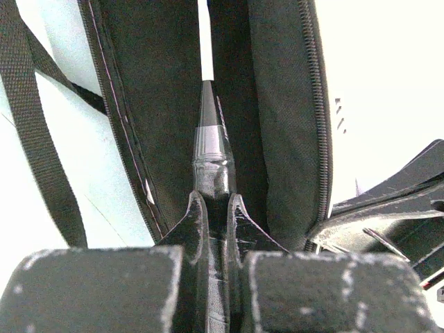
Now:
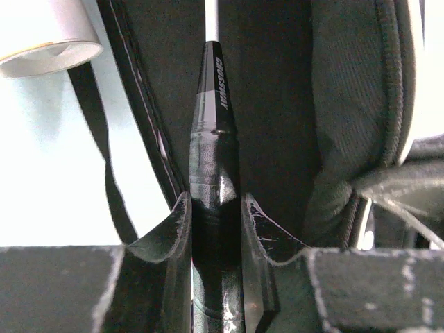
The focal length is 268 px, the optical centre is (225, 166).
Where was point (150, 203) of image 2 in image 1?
hidden
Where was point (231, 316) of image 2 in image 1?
out of view
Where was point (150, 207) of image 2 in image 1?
hidden
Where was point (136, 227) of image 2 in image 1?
hidden
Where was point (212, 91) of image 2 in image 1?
moved
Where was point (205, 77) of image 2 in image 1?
moved
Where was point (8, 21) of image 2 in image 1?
out of view
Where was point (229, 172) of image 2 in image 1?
moved
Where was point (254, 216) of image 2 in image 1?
on the gripper
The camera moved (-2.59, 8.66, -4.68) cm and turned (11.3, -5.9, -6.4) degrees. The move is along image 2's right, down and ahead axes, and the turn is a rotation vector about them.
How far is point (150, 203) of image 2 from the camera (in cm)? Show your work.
In image 1: hidden, so can't triangulate
Depth by eye ≈ 24.3 cm
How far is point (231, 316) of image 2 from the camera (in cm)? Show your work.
In image 1: out of view, so can't triangulate
Depth by eye ≈ 12.0 cm
